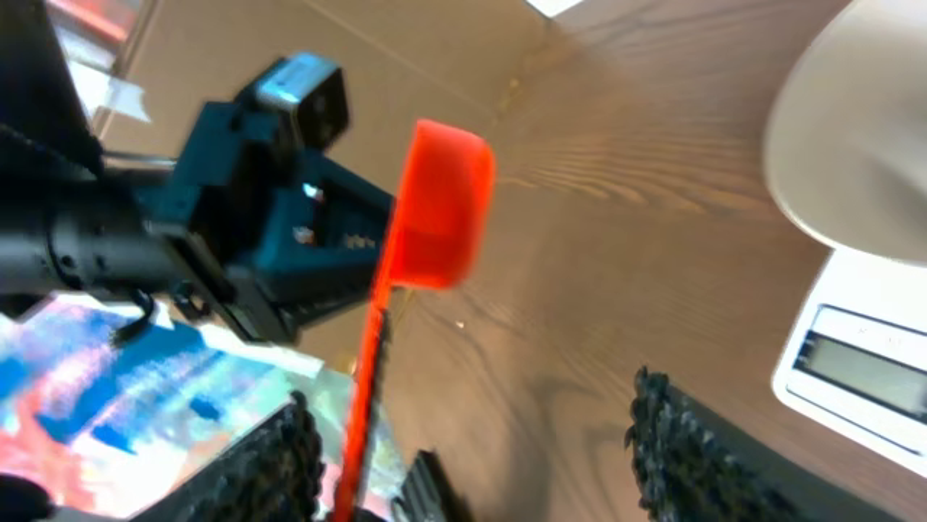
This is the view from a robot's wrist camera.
right shift needed to reach the white scale at x=862, y=361? Reply YES or NO.
YES.

right shift needed to reach the empty white bowl at x=855, y=131? Reply YES or NO.
YES.

Ignoring left-right and up-down, how far ahead of the fingers along the approach axis is the white scale at x=862, y=361?
It's 12.8cm.

Current distance from fingertips to the empty red scoop at x=441, y=203?
I'd put it at 7.7cm.

